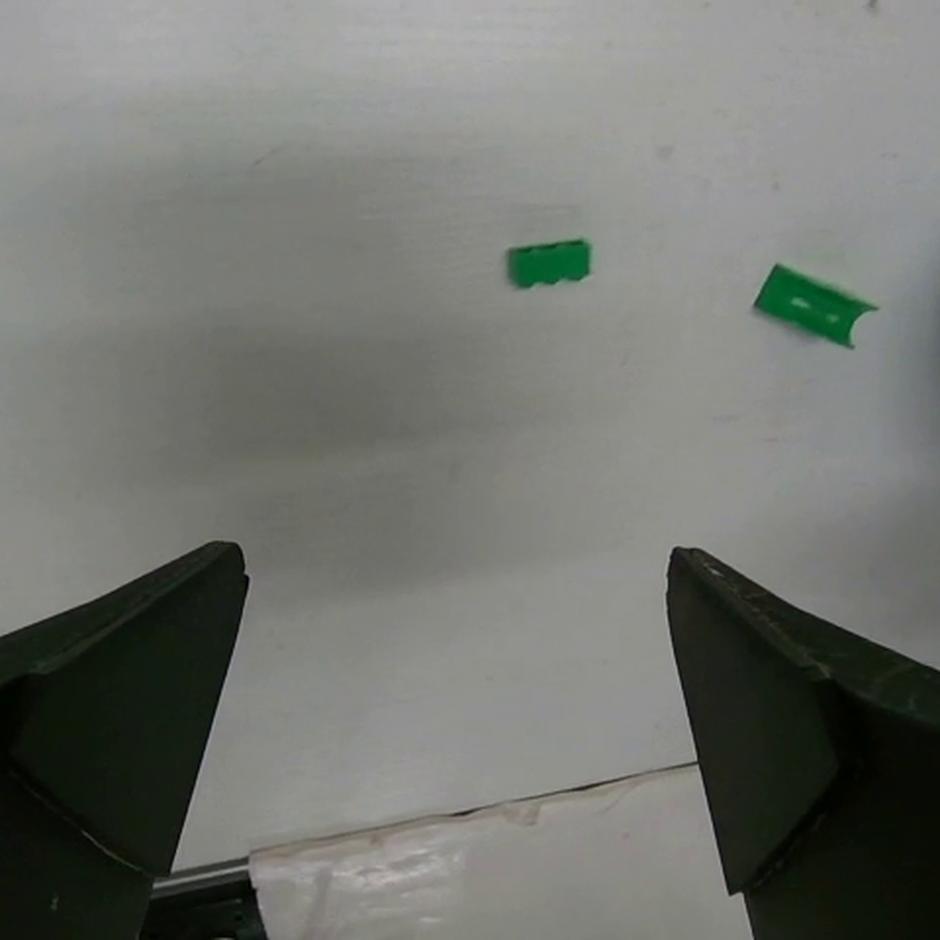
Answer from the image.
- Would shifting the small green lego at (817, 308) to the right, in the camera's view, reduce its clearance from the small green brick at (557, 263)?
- No.
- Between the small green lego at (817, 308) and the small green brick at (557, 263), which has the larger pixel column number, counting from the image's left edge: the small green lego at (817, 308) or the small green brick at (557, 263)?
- The small green lego.
